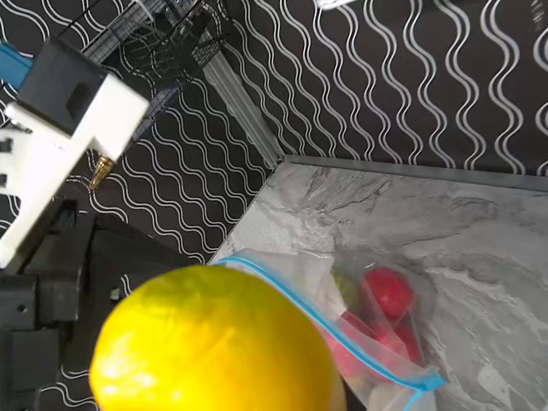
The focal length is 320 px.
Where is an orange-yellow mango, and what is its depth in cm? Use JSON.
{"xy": [219, 383], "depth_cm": 6.1}
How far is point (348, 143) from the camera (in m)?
0.613
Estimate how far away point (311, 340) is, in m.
0.071
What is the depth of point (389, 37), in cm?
41.9
